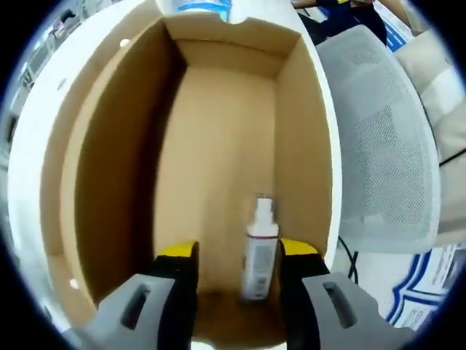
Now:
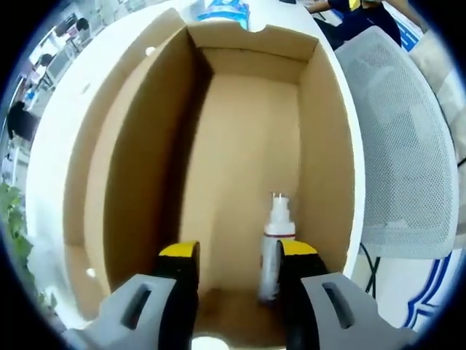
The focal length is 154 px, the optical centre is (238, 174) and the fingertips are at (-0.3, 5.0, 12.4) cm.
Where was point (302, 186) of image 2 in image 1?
[277, 184]
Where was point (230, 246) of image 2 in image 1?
[208, 248]
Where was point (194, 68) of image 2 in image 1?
[168, 61]
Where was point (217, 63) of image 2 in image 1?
[192, 56]
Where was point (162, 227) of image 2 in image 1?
[137, 231]
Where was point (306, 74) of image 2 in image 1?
[285, 68]
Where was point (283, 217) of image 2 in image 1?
[267, 219]
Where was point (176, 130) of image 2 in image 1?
[147, 126]
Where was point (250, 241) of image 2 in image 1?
[229, 242]
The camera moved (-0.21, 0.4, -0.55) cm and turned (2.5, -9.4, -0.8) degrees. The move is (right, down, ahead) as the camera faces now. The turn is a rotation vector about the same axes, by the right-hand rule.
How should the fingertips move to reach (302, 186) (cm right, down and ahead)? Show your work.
In image 1: (277, 184)
Lens distortion: small
With the camera's turn undone = (277, 184) rotated by (-2.5, 9.4, 0.8) degrees = (305, 192)
Disparity in y = 192 - 186 = 6 px, too small to triangulate
Depth by eye ~ 15.2 cm
Right of the camera ~ 6.7 cm
Down from the camera ~ 1.3 cm
Offset = (right, down, depth) - fingertips = (6.7, 1.3, 15.2) - (-0.3, 5.0, 12.4) = (7.0, -3.7, 2.8) cm
Between the fingers? no
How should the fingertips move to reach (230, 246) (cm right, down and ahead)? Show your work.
In image 1: (208, 248)
Lens distortion: small
With the camera's turn undone = (208, 248) rotated by (-2.5, 9.4, 0.8) degrees = (232, 255)
Disparity in y = 255 - 246 = 9 px, too small to triangulate
Depth by eye ~ 14.8 cm
Right of the camera ~ -0.9 cm
Down from the camera ~ 7.6 cm
Offset = (right, down, depth) - fingertips = (-0.9, 7.6, 14.8) - (-0.3, 5.0, 12.4) = (-0.6, 2.6, 2.4) cm
Between the fingers? no
